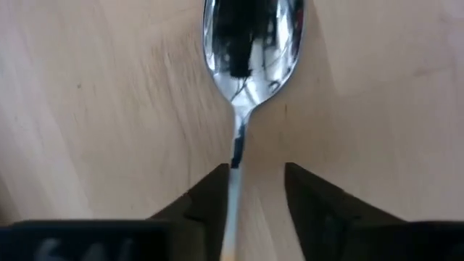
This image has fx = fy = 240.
Give the two-axis move, ignoring depth, that centers the gripper on the spoon. Answer in inches. Format: JSON Count right and up as positive.

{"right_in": -0.1, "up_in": 2.4}

At what distance from the camera does the spoon appear? Answer in inches. Format: JSON

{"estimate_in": 3.7}

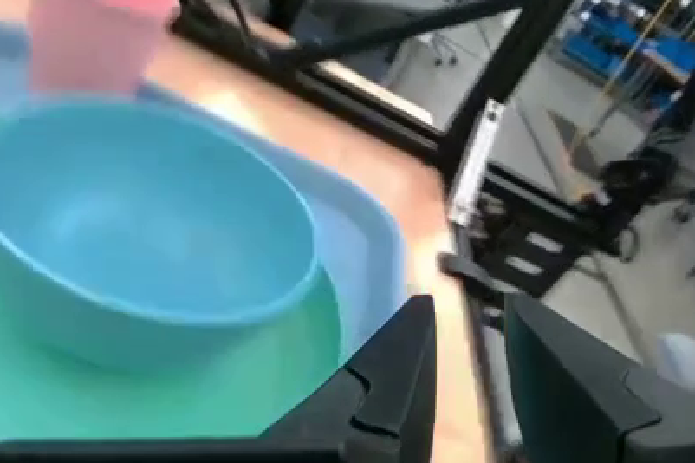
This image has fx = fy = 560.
Give the two-axis move, ignoring depth, that centers the gripper on the pink cup. Answer in inches. Format: JSON Count right and up as positive.

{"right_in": -7.6, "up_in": 2.3}

At what distance from the camera does the pink cup appear? Answer in inches. Format: JSON

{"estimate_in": 13.0}

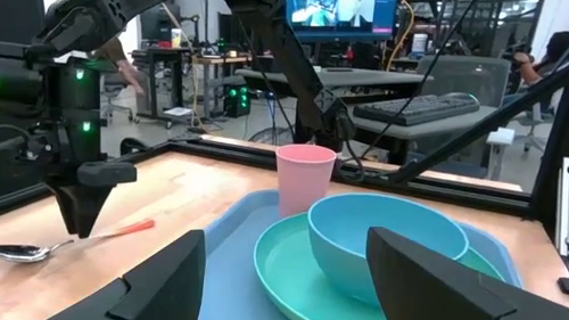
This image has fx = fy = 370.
Give the two-axis move, ignoring depth, that centers the gripper on the spoon seen at (19,253). Answer in inches. Format: JSON Use signs: + is right and up.

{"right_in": -10.8, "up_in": -6.8}

At what distance from the camera does the spoon seen at (19,253) appear? Answer in inches. Format: JSON

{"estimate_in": 16.6}

